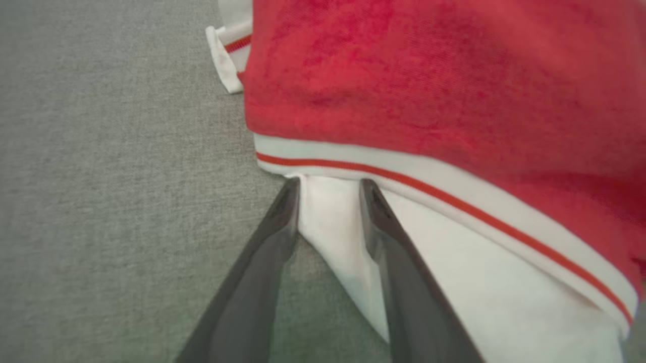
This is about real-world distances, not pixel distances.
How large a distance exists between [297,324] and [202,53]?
142 millimetres

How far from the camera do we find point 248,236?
9.5 cm

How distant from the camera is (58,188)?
95mm

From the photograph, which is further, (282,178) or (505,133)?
(282,178)

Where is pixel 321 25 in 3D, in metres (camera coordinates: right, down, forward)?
(0.000, -0.047, 0.077)

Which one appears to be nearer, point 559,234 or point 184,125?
point 559,234

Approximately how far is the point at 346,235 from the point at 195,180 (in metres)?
0.07

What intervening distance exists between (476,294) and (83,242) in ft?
0.48

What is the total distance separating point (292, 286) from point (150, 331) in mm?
49

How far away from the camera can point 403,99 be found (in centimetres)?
8.3

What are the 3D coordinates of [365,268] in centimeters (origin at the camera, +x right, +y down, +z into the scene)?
(1.6, 3.5, 9.1)

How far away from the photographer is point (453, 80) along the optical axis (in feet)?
0.26

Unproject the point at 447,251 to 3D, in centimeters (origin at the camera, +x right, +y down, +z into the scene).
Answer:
(4.9, 3.0, 9.5)

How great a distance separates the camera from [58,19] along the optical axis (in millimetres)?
142

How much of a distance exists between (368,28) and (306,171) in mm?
58

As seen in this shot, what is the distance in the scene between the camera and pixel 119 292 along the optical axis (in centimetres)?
8.3

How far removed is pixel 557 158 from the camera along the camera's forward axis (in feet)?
0.27

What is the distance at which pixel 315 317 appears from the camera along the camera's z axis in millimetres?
86

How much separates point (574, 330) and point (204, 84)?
188 millimetres

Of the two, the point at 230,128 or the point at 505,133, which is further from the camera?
the point at 230,128

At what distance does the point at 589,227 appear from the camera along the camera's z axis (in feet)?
0.29
